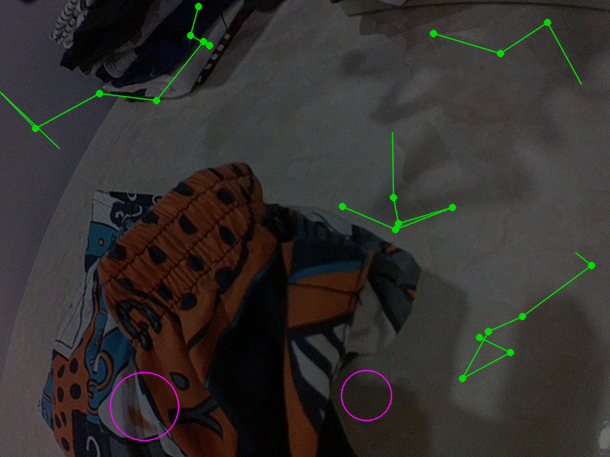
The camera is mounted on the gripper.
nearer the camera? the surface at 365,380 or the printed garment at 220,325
the printed garment at 220,325

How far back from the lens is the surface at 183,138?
29 cm

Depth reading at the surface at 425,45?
20 cm

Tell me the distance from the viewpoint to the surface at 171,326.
9 cm

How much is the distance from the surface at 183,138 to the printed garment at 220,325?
25 cm

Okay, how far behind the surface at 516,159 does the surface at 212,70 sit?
18 cm

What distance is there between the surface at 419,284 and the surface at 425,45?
17 cm

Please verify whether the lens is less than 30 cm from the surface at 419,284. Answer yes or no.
yes

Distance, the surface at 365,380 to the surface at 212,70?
33 cm

